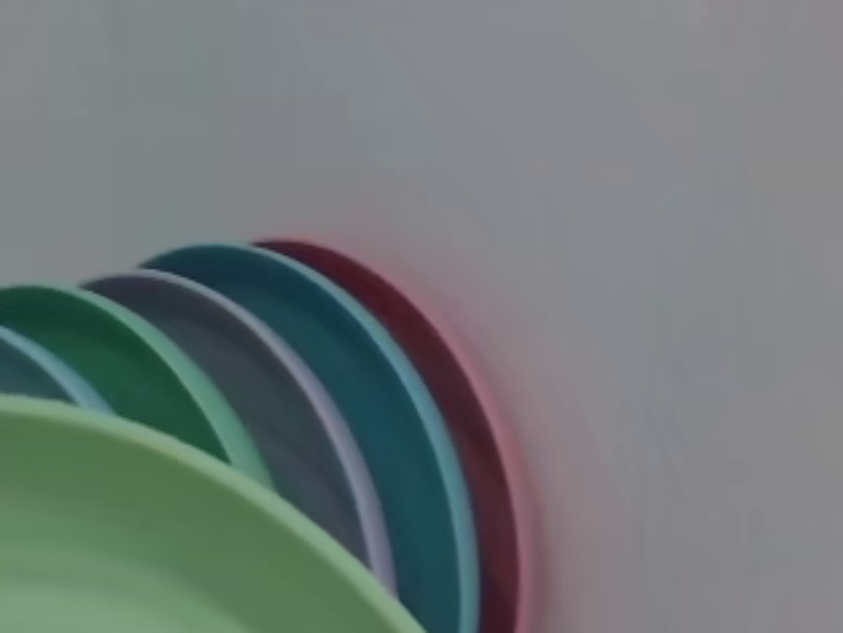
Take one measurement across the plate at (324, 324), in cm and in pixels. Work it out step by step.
Physical span ≈ 12.0 cm
Edge pixels: (228, 246), (478, 578)
Span in pixels = √((478 − 228)² + (578 − 246)²) = 416 px
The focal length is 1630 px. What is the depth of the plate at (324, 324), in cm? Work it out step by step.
Distance from the camera = focal length × physical span / span in pixels = 1630 × 12.0 / 416 = 47.0 cm
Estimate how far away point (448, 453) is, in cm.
45.7
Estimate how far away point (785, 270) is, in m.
0.403
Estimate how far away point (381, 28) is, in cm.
46.4
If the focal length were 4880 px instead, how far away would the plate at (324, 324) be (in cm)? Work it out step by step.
Distance from the camera = focal length × physical span / span in pixels = 4880 × 12.0 / 416 = 140.8 cm
